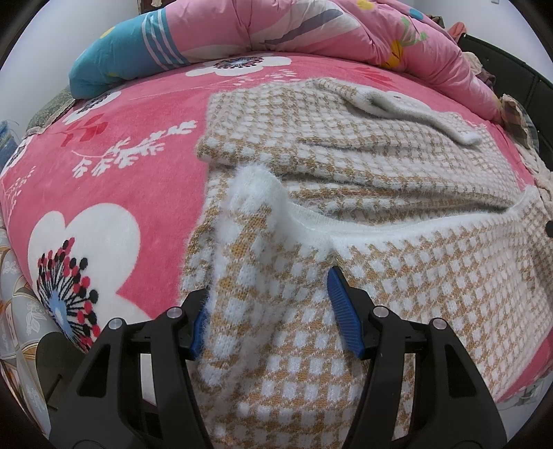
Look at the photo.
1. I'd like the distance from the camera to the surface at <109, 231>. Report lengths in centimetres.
It's roughly 13.3 cm from the lens.
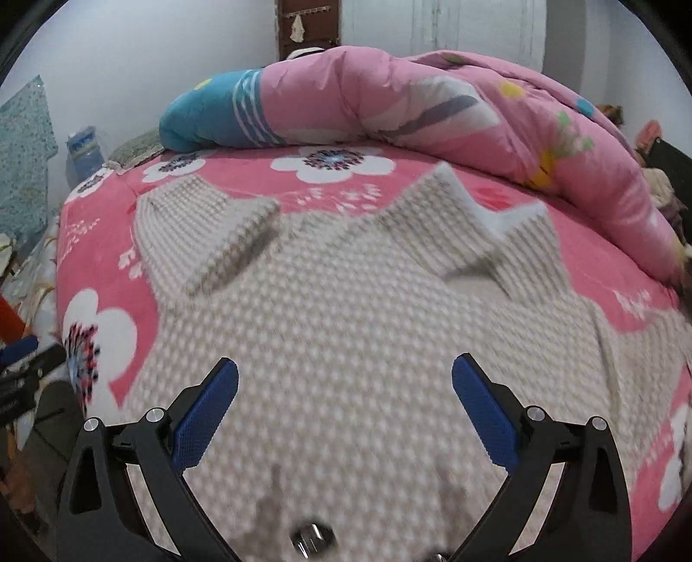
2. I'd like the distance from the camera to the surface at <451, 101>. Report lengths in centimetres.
It's roughly 41.7 cm from the lens.
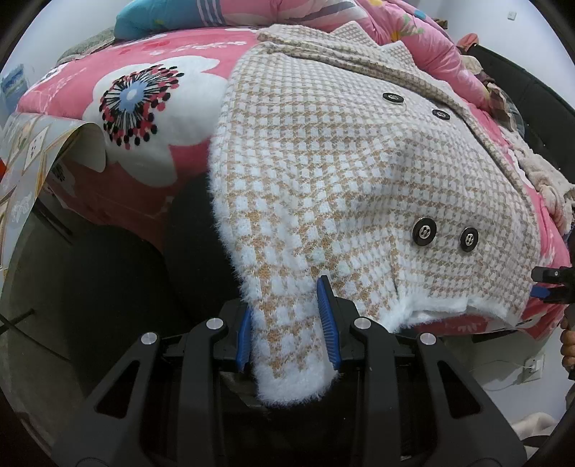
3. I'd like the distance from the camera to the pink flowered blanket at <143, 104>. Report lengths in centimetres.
It's roughly 17.7 cm from the lens.
